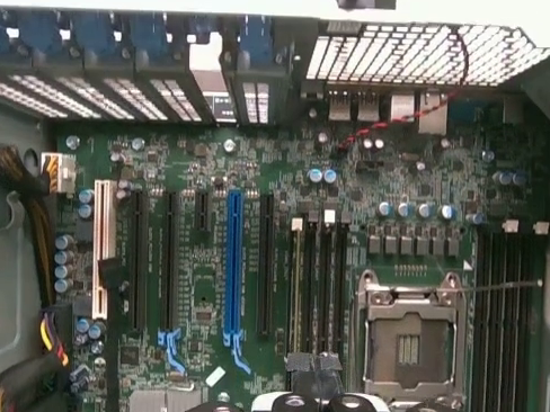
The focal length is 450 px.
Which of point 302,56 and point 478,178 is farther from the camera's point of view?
point 478,178

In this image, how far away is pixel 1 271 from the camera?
9.62 inches

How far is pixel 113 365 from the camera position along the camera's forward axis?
0.282 metres

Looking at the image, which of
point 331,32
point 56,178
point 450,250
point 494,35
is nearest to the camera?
point 331,32

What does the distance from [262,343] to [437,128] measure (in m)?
0.175

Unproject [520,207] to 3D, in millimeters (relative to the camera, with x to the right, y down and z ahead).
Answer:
(165, 1, 293)

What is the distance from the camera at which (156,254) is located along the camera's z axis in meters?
0.291

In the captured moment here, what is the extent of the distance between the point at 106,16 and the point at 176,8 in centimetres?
4.5

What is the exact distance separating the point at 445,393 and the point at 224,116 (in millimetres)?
230

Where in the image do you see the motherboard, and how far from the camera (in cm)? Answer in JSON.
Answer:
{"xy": [206, 173], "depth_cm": 29.2}

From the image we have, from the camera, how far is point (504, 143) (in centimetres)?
29.6

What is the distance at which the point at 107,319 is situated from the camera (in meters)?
0.274

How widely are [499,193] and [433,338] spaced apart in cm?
10.7

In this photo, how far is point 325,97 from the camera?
0.280 meters

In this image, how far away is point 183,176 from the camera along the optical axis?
0.292m

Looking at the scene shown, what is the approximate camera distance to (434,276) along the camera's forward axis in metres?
0.293

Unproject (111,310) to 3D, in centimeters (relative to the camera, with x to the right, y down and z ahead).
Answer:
(-10.2, 6.5, 27.6)

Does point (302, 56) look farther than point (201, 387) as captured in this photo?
No
